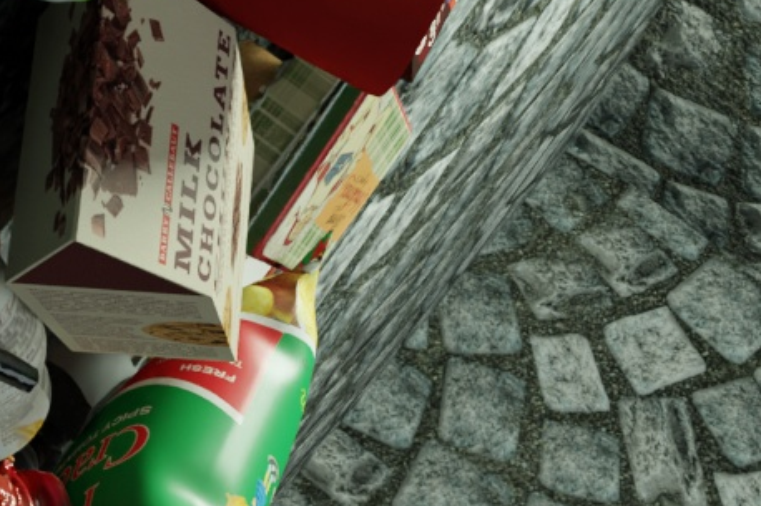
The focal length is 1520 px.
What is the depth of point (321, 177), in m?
0.781
